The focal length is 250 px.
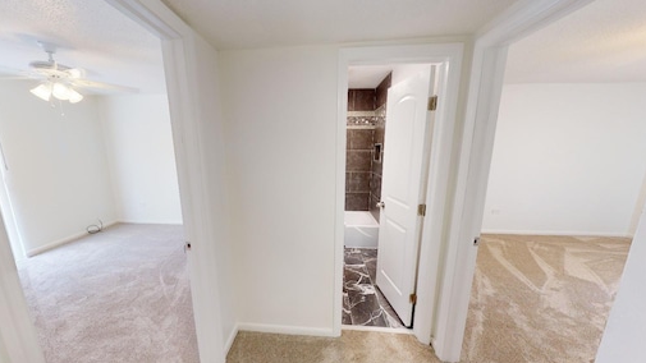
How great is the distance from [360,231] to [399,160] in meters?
1.72

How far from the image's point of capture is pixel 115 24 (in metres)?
1.51

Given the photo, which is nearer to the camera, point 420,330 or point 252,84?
point 252,84

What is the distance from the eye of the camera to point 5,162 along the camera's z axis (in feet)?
8.81

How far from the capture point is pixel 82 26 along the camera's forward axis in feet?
4.90

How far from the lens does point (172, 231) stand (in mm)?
3881

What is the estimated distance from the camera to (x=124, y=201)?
13.7 ft

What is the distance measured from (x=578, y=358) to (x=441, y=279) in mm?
1123

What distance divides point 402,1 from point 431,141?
0.85m

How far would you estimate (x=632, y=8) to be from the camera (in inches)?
65.2

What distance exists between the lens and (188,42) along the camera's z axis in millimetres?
1206

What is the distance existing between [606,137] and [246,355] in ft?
17.6

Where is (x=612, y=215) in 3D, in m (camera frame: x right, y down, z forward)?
(4.29, 0.53, 4.11)

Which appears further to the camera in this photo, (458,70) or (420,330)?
(420,330)

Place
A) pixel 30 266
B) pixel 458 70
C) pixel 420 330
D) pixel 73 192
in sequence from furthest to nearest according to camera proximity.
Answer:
pixel 73 192
pixel 30 266
pixel 420 330
pixel 458 70

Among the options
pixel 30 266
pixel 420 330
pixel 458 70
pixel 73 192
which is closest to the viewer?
pixel 458 70

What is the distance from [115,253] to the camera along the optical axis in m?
3.04

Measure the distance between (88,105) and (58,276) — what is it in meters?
2.74

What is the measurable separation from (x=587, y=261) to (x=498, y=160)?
159 cm

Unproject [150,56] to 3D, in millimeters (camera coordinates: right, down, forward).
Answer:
(-1574, -1114, 2106)

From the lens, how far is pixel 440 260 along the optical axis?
5.67ft

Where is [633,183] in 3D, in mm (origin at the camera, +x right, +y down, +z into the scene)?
(4480, 45, 4036)
